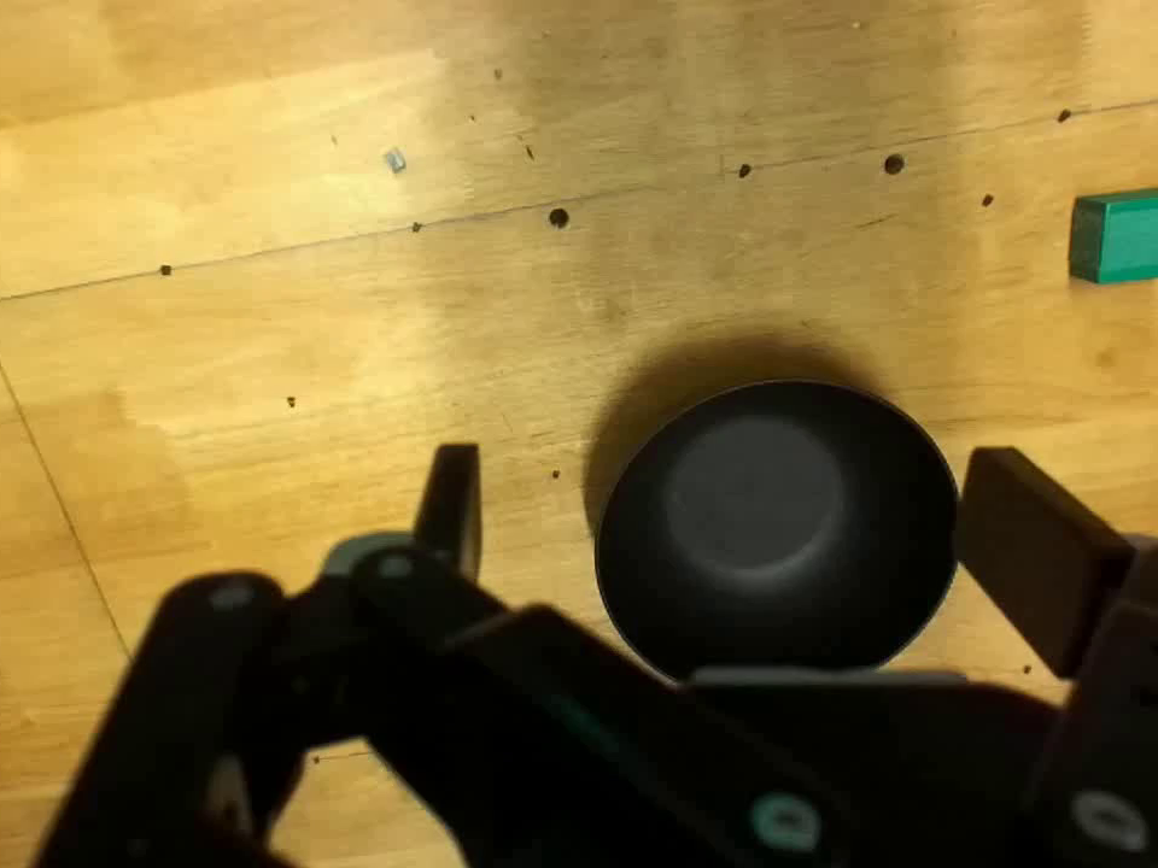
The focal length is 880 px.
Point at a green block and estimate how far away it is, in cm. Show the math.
Pixel: (1132, 236)
Opposite edges: (1133, 191), (1133, 282)
Size in pixels = 282 - 191 = 91 px
Actual size ≈ 4.1 cm
Distance from the camera = focal length · actual size / size in pixels = 880 · 4.1 / 91 = 39.6 cm
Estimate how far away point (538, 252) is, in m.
0.435
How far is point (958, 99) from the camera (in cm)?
40.8
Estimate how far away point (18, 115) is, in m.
0.428
